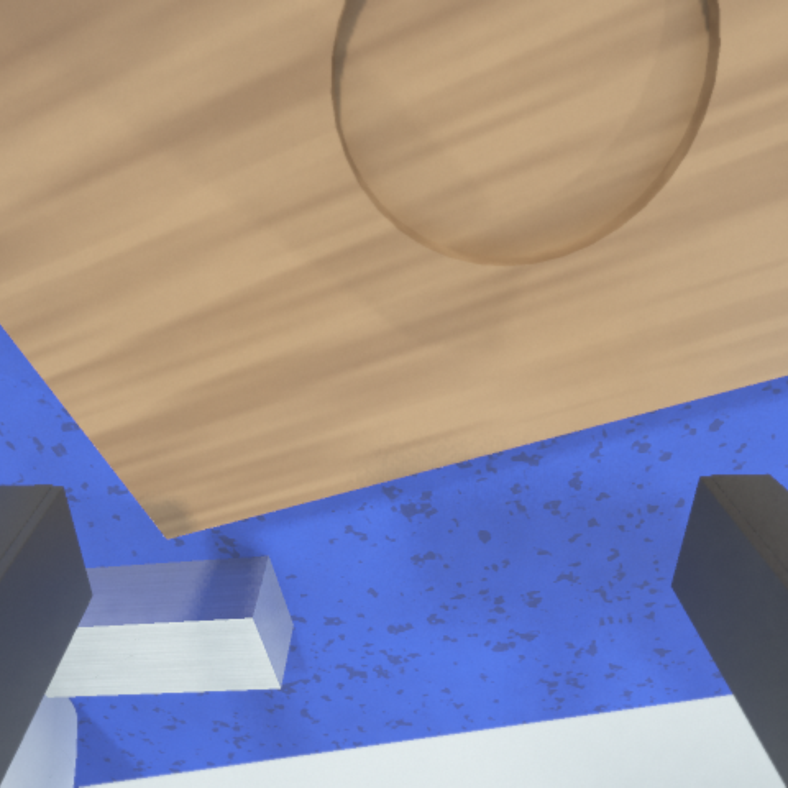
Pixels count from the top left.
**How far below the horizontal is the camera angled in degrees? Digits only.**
56

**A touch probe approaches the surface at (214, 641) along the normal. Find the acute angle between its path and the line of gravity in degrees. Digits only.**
0

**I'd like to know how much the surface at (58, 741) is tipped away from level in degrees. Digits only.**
71

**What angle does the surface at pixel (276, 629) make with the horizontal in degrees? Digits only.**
90

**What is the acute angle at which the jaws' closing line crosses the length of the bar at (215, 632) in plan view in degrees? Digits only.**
9

